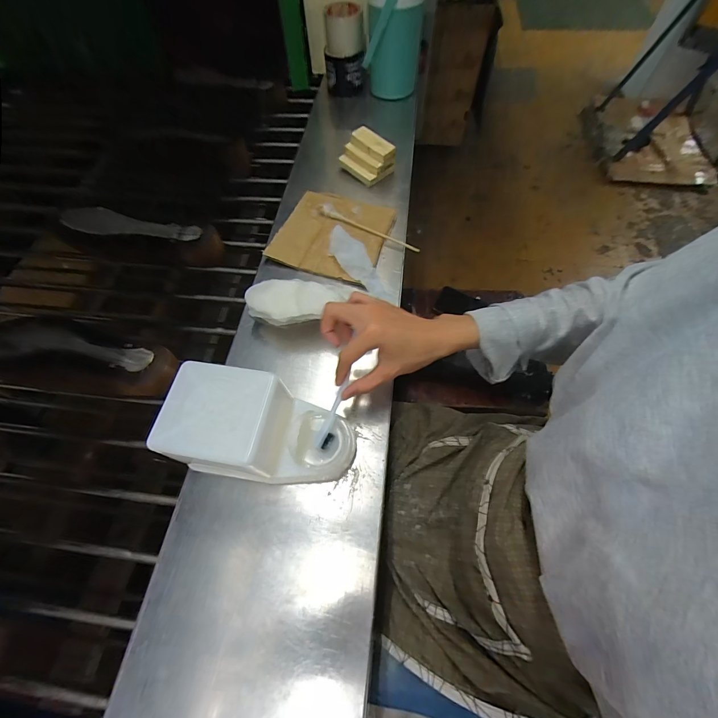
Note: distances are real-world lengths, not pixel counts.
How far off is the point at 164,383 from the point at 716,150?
280.0 centimetres

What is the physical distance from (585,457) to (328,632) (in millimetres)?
288

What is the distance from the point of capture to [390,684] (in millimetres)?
444

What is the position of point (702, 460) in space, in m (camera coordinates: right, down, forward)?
(0.185, 0.055, 0.177)

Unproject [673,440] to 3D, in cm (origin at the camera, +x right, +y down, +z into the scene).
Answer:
(18.4, 4.7, 19.2)

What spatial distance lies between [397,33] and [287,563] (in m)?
0.983

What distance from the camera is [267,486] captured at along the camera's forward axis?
0.381m

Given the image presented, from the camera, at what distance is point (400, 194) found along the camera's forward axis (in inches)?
24.08

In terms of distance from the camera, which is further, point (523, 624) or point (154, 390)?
point (154, 390)

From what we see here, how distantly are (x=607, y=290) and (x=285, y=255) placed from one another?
431 millimetres

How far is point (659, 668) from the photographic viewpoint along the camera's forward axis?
0.538 ft

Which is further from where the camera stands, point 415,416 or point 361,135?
point 361,135

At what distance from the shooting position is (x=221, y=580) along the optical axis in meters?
0.345

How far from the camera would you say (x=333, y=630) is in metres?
0.322

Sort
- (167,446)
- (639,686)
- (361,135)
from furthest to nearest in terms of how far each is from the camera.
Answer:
(361,135) > (167,446) > (639,686)

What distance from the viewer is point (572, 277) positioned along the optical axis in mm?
1523

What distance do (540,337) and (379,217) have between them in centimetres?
35.7

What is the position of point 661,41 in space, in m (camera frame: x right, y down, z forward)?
(1.601, -1.680, 1.740)

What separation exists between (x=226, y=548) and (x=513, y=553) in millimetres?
300

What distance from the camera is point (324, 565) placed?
35.0cm

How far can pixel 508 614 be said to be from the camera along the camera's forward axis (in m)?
0.327

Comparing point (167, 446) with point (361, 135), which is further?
point (361, 135)

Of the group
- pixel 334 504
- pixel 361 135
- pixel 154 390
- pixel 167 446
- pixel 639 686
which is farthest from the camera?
pixel 361 135
